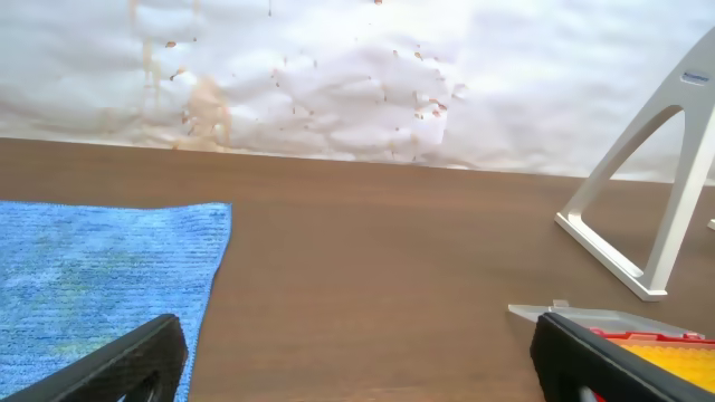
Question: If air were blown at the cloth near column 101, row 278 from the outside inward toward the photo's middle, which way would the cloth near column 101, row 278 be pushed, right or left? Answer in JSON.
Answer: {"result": "right"}

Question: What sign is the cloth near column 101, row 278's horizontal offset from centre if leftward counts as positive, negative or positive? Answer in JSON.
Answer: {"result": "positive"}

